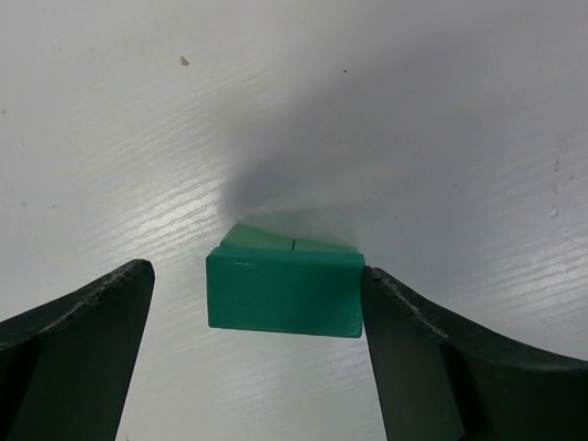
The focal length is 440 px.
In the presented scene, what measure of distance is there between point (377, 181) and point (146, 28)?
0.122 metres

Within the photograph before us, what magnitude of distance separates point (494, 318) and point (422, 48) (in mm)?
127

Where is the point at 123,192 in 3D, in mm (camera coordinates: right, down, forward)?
(-82, -14, 205)

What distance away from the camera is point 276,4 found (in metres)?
0.182

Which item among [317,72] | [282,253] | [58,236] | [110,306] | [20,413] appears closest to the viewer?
[20,413]

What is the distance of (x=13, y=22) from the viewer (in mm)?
190

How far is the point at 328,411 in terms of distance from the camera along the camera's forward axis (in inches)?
8.85

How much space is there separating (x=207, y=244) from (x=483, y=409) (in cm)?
16.1

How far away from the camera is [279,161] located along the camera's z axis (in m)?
0.197

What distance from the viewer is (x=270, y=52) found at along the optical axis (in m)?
0.187

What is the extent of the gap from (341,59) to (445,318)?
12.6 centimetres

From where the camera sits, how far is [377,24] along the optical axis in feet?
0.595

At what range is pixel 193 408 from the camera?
23.0cm

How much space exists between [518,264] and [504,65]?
8.7 centimetres

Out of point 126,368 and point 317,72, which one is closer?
point 126,368

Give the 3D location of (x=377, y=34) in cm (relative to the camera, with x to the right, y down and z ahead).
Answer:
(3.4, -7.7, 18.2)

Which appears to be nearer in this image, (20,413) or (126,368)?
(20,413)

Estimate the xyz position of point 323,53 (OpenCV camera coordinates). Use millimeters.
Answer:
(12, -71, 185)

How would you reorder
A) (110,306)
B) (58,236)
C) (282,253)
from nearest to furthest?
1. (110,306)
2. (282,253)
3. (58,236)

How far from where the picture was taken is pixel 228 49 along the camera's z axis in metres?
0.187

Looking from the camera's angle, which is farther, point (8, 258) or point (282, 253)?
point (8, 258)

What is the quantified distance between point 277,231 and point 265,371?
0.075m

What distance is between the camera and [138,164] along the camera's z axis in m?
0.201
